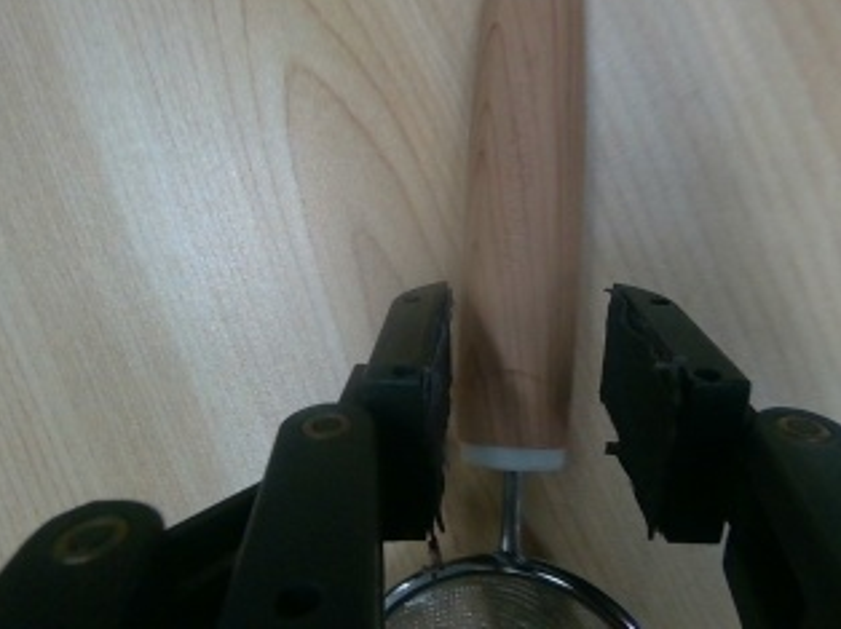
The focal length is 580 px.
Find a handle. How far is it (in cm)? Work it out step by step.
Pixel: (528, 121)
Endpoints: (466, 224), (578, 231)
Size in pixels = √((578 − 466)² + (231 − 224)²) = 112 px
Real size ≈ 2.2 cm
Distance = focal length × real size ÷ size in pixels = 580 × 2.2 ÷ 112 = 11.4 cm
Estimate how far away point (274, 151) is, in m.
0.128
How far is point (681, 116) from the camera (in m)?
0.133
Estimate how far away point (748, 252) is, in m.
0.133
